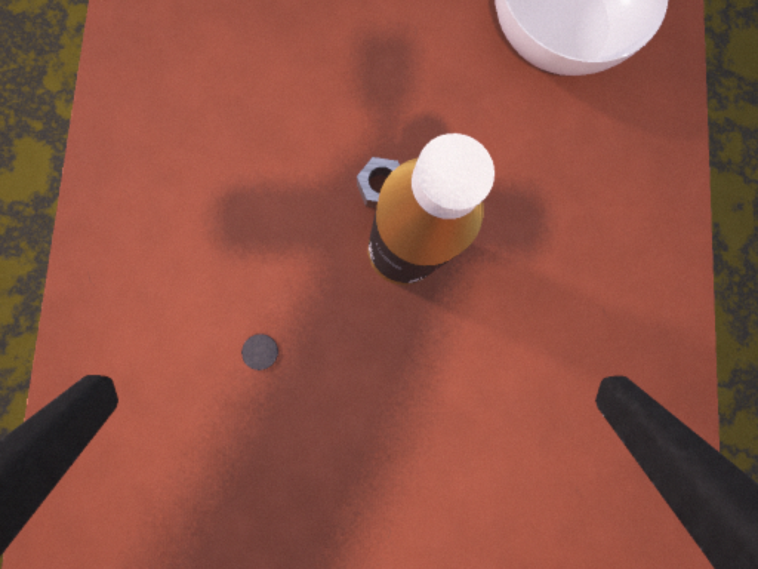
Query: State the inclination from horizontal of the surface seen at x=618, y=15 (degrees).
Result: 46
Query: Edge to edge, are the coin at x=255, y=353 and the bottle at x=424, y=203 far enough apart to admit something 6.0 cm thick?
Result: Yes.
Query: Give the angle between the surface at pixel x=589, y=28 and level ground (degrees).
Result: 0
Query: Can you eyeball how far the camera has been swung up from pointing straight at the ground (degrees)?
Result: 8
